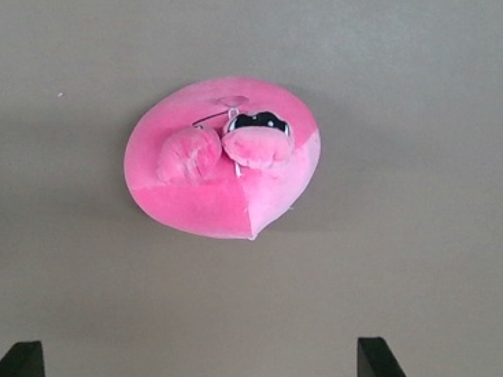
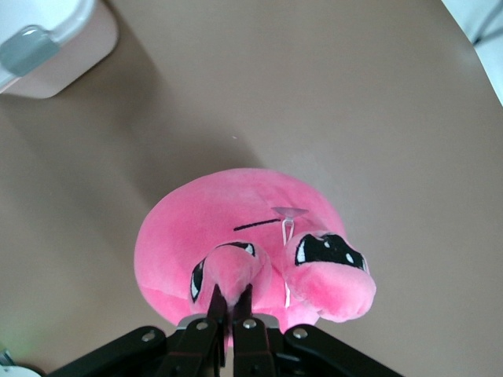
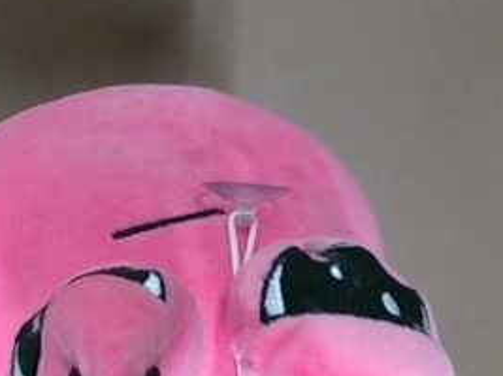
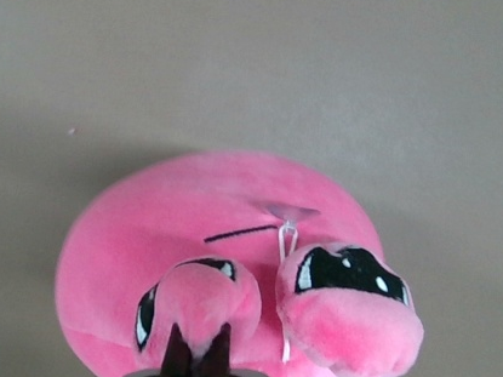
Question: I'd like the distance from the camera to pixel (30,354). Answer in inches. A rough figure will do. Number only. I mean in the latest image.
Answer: 16

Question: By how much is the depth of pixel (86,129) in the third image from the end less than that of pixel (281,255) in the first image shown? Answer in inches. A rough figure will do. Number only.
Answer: 4

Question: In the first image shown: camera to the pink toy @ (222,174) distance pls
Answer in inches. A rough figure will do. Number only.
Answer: 18

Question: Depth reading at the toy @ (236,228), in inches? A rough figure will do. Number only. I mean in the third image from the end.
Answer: 11

